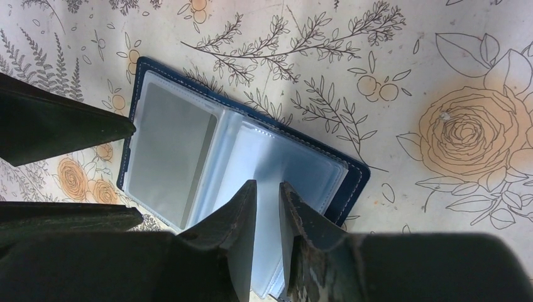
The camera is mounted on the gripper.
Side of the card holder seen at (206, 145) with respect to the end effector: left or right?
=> Should be left.
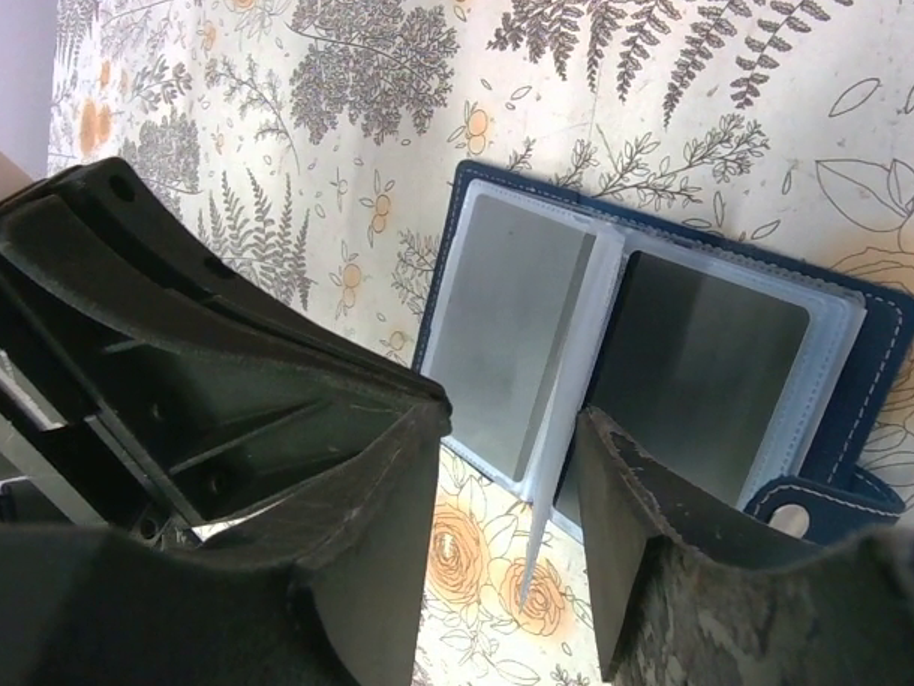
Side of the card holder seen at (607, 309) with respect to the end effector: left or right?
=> Should be right.
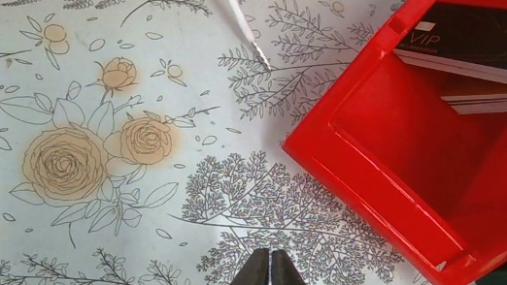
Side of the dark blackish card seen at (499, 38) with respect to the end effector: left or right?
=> Should be right.
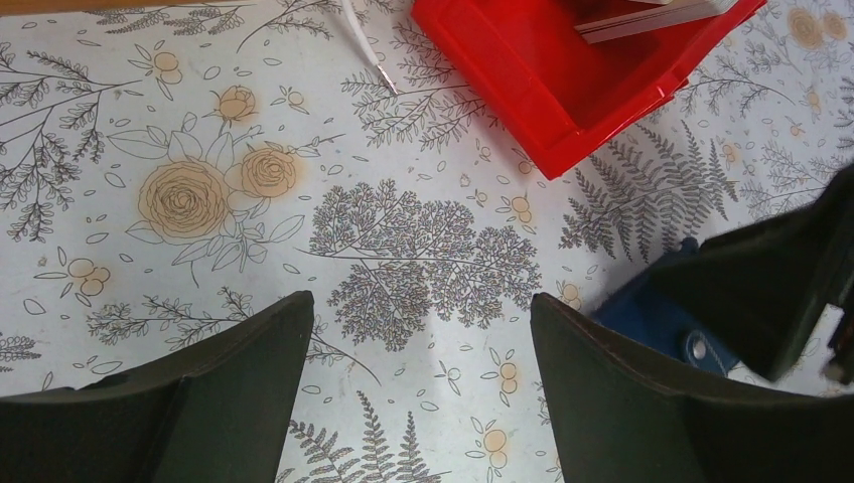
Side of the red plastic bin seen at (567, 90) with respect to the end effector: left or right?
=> Should be right.
